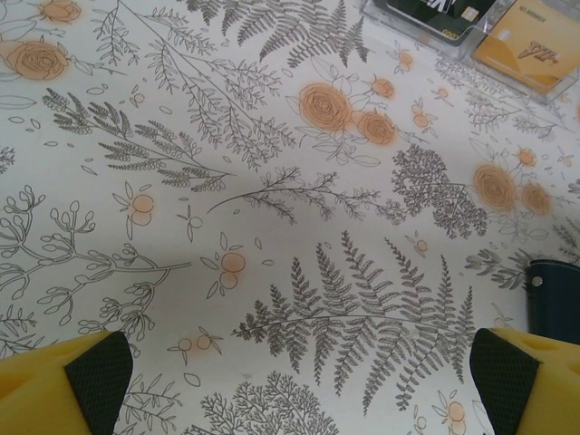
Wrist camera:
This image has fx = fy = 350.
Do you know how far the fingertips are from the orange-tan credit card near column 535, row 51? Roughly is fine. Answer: 0.34 m.
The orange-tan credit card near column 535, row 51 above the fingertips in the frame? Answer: Yes.
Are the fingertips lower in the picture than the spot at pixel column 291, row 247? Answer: Yes.
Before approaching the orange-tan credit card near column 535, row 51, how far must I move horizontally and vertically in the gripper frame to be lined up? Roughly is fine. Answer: 0.21 m to the right; 0.07 m up.
